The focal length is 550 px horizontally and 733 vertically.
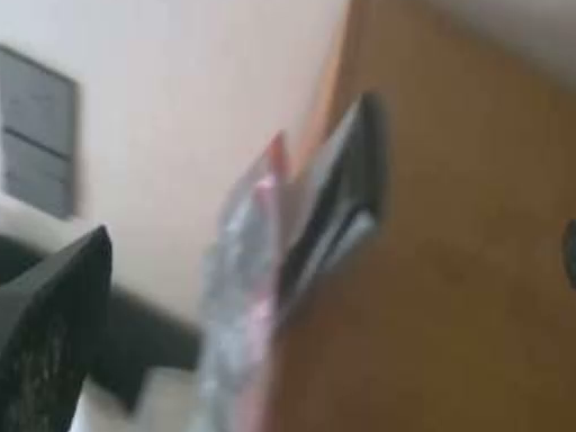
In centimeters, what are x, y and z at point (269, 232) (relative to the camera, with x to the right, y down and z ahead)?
(-0.8, 0.5, 25.0)

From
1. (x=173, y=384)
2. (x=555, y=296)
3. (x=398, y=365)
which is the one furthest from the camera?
(x=173, y=384)

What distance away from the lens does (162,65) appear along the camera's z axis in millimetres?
543

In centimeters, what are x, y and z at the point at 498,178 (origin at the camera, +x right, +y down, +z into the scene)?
(14.0, -1.9, 36.1)

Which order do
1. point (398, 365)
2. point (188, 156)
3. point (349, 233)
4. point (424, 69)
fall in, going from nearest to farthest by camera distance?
point (349, 233)
point (398, 365)
point (424, 69)
point (188, 156)

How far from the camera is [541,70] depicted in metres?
0.459

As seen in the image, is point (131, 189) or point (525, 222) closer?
point (525, 222)

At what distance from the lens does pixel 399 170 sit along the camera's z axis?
0.334m

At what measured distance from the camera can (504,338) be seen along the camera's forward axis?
295mm

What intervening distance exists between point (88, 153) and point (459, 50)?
0.423m

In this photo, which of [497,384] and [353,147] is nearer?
[353,147]

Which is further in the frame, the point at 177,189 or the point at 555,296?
the point at 177,189

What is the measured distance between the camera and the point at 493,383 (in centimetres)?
27.7

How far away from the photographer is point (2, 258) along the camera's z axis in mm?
754

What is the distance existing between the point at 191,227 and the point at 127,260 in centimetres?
12.0

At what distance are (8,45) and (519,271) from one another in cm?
52.3

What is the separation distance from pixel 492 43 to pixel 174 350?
1.728 ft

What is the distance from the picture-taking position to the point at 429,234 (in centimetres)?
31.5

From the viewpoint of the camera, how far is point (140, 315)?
2.519 ft

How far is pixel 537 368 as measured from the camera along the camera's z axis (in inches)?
11.47

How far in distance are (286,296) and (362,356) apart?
0.046 meters

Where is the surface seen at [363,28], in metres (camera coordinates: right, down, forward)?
(0.055, -0.102, 0.396)

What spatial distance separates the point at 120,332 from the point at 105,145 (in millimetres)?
234
